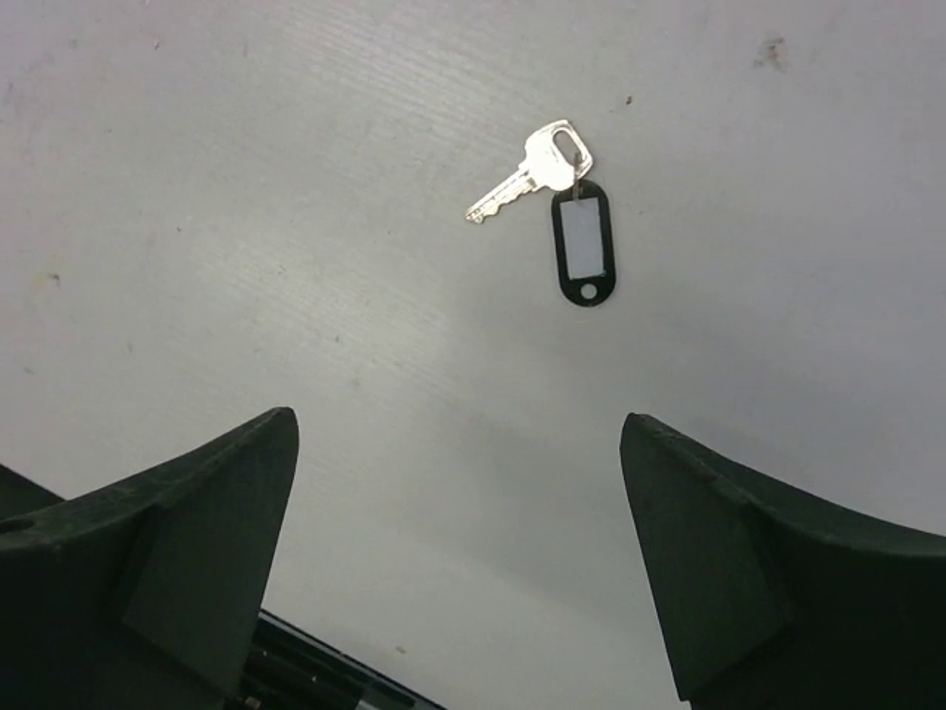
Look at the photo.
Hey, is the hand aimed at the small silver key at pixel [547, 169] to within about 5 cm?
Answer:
Yep
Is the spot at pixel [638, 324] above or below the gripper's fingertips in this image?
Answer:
Above
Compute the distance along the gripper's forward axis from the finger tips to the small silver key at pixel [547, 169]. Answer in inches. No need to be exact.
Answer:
5
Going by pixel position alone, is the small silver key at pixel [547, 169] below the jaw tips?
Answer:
Nope
